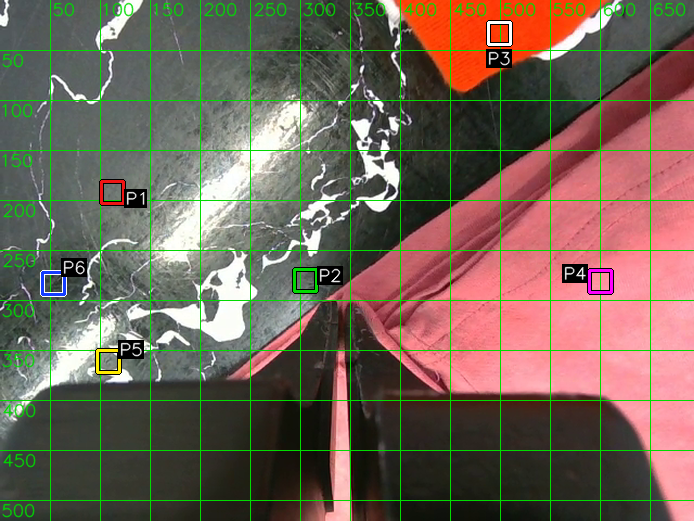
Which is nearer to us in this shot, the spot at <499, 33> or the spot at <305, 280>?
the spot at <499, 33>
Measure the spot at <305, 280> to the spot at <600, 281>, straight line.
10.0 centimetres
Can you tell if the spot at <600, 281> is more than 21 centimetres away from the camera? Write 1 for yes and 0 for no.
0
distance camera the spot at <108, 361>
18.0 centimetres
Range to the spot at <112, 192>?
15.5 centimetres
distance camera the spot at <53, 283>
17.1 centimetres
